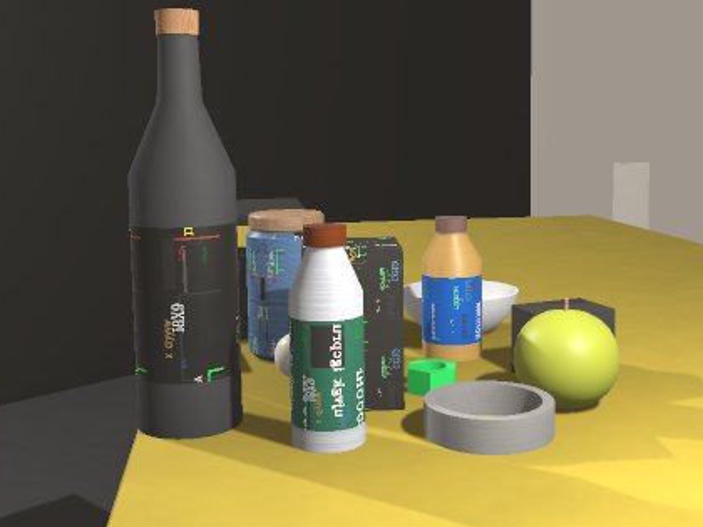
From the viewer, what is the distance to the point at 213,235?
64.5 cm

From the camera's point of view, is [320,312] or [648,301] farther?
[648,301]

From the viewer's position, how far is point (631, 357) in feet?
2.785

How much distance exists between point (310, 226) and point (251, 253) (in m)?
0.242

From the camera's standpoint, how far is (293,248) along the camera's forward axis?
837mm

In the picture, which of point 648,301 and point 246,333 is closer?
point 246,333

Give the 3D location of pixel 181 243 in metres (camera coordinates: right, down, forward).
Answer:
(-0.117, -0.014, 0.636)

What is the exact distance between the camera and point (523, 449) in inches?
24.20

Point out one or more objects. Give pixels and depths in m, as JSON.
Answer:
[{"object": "nut", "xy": [429, 375], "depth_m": 0.737}, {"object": "bottle", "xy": [184, 253], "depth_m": 0.637}]

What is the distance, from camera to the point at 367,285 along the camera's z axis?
0.694 m

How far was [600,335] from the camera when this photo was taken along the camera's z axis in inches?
26.70

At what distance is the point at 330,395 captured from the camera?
61.7 cm

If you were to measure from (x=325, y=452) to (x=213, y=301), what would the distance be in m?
0.131

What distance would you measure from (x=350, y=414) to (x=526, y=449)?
0.120 meters

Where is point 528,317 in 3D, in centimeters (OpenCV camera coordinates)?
(14.9, 4.5, 77.4)

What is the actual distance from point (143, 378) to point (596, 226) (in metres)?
1.371

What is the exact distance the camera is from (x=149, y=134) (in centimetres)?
64.4

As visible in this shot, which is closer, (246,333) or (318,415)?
(318,415)
